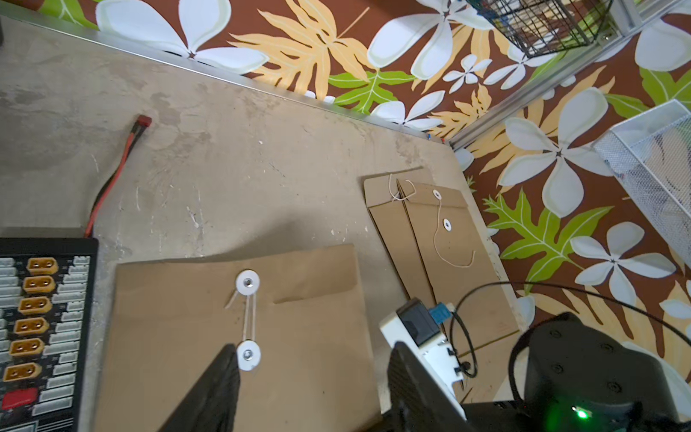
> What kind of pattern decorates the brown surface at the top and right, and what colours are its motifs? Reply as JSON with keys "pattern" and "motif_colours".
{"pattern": "flowers and leaves", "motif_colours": ["white", "tan", "green"]}
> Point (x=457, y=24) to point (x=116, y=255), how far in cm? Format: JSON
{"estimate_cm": 59}
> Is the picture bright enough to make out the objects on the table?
Yes, it's well lit
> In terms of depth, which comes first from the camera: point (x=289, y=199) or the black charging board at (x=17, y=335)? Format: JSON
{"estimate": "black charging board at (x=17, y=335)"}
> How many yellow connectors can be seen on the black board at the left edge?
There are five yellow connectors visible on it.
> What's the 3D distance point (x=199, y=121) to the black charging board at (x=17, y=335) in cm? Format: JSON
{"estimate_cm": 26}
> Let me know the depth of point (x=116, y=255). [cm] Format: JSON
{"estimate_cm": 25}
